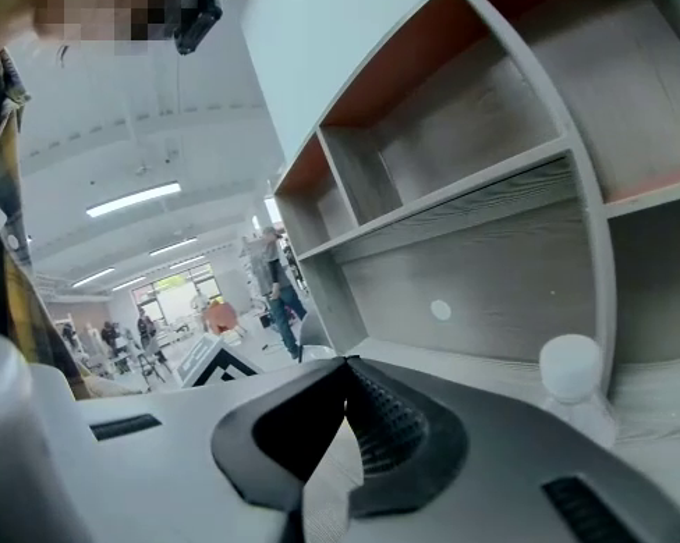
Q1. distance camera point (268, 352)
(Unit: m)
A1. 2.809

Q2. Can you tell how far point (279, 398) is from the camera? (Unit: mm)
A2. 70

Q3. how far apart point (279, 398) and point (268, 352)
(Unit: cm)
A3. 310.8

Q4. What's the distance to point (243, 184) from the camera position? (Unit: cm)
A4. 344.8

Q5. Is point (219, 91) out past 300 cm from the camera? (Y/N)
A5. N

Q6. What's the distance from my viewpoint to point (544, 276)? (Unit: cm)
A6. 24.3

